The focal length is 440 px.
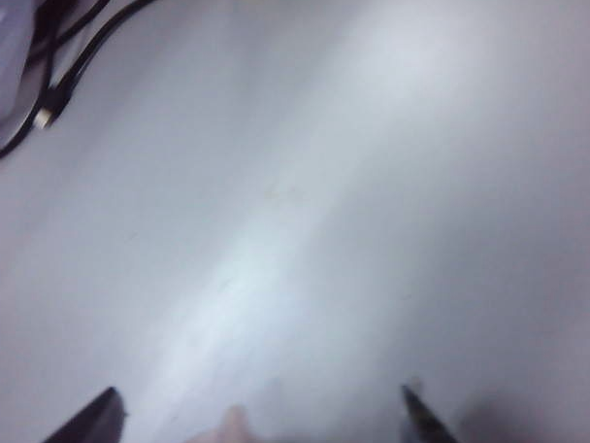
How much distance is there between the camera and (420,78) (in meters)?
0.151

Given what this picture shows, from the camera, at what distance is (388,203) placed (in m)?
0.139

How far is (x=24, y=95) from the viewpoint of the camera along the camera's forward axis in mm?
283

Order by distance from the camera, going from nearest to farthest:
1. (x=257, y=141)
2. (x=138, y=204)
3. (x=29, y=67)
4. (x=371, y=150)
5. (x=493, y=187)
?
(x=493, y=187)
(x=371, y=150)
(x=257, y=141)
(x=138, y=204)
(x=29, y=67)

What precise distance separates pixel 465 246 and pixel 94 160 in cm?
18.5

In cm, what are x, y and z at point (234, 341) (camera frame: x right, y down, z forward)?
(-2.0, 4.0, 14.8)

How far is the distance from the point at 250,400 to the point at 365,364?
39 mm

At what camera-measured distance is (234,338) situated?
148 mm

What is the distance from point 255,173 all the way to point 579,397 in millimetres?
122

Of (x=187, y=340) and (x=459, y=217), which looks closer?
(x=459, y=217)

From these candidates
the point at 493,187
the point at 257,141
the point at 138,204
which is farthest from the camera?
the point at 138,204

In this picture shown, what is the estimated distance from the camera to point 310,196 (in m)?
0.155

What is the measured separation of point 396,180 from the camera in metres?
0.141

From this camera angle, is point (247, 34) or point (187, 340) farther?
point (247, 34)

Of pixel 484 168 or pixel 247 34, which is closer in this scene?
pixel 484 168

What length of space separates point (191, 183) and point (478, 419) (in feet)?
0.440

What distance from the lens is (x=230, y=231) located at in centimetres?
16.6

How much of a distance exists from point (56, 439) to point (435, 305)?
0.093 metres

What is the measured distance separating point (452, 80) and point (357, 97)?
0.033 metres

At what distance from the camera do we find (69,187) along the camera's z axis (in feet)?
0.747

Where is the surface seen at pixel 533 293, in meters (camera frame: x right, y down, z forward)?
(0.060, 0.018, 0.111)

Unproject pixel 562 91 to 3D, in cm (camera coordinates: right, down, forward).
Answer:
(7.7, -3.7, 12.6)

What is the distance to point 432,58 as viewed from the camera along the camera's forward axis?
0.497 feet
